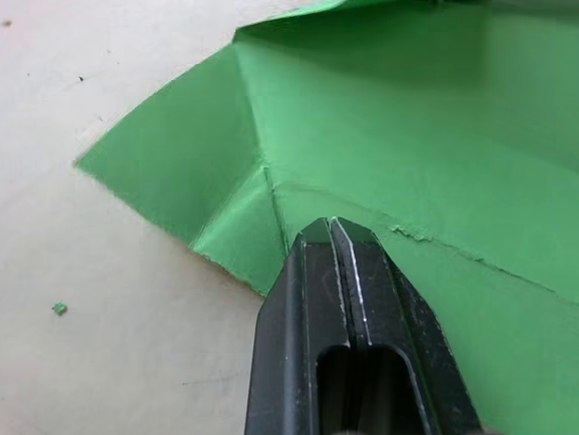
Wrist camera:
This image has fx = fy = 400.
Question: Please tell me the depth of the surface at (239, 328) as seen from the camera.
Answer: Roughly 93 mm

Question: For this image, determine the depth of the surface at (42, 46).
Answer: Roughly 158 mm

Question: distance from camera to the surface at (73, 248)?
Answer: Roughly 108 mm

Question: How far from the camera would you say the surface at (496, 341) is?
Answer: Roughly 88 mm

Question: Please tell me the depth of the surface at (51, 430) as seen from the camera.
Answer: Roughly 87 mm

Question: Give an estimate of the distance between the surface at (51, 430) and the surface at (184, 376).
Answer: Roughly 30 mm

Question: is the surface at (235, 281) further away than 66 mm from cam
Answer: Yep

Question: How far is the surface at (184, 376) from where the picture was taken?
Answer: Roughly 90 mm

